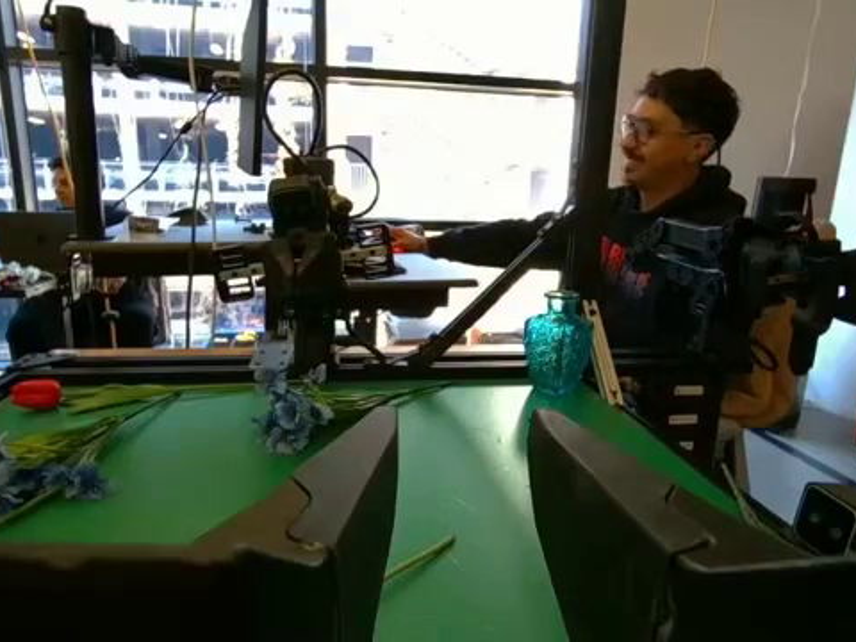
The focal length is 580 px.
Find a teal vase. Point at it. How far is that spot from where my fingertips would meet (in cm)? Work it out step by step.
Where the fingertips would meet: at (467, 428), depth ≈ 11.0 cm
Teal vase: at (557, 330), depth ≈ 74.5 cm
Ahead = object depth - fingertip depth = 74.5 - 11.0 = 63.5 cm
Right of the fingertips ≈ 17.5 cm
Down from the fingertips ≈ -1.5 cm
Total distance = √(ahead² + right² + down²) = √(63.5² + 17.5² + (-1.5)²) = 65.9 cm
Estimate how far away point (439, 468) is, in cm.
56.2
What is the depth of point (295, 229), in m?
0.58
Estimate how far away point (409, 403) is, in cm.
72.4
